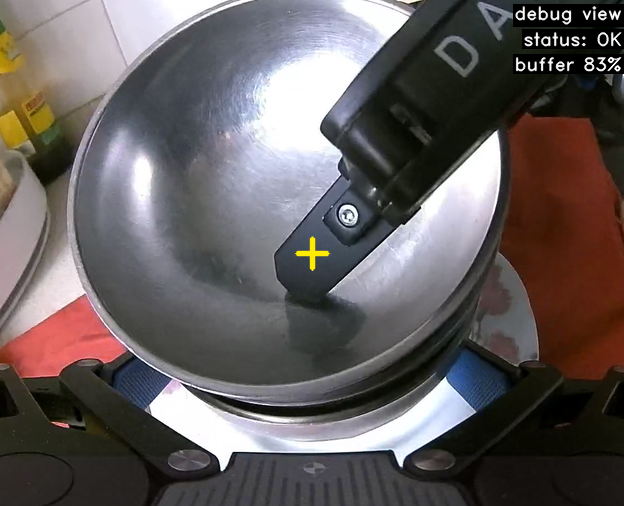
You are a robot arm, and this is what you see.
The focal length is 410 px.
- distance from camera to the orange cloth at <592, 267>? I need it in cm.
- 17.4 cm
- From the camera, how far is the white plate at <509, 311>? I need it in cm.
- 14.7 cm
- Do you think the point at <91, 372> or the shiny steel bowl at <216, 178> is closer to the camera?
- the point at <91, 372>
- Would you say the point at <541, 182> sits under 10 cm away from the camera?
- no
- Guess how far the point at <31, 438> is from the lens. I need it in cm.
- 5.6 cm
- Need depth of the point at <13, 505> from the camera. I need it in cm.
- 3.9 cm
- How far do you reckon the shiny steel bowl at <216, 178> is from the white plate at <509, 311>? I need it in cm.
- 12.0 cm
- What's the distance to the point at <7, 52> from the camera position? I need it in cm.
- 26.5 cm
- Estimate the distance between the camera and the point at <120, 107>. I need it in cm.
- 11.1 cm
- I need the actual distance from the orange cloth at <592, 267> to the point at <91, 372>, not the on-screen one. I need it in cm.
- 21.5 cm
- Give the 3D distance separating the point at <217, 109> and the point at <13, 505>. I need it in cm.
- 12.1 cm
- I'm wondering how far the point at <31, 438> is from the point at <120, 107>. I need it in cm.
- 9.6 cm
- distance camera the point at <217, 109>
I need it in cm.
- 12.6 cm
